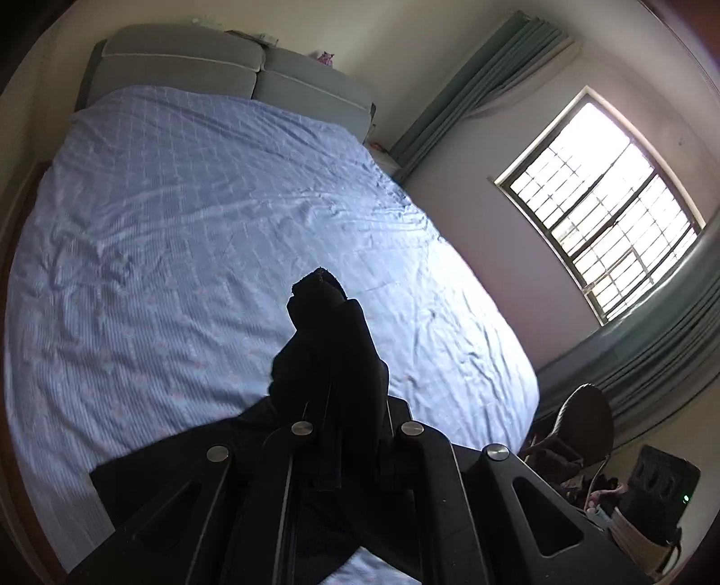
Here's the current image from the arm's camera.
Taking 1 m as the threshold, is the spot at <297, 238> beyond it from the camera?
no
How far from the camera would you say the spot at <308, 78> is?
about 1.16 m
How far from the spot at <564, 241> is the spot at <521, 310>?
about 0.69 m
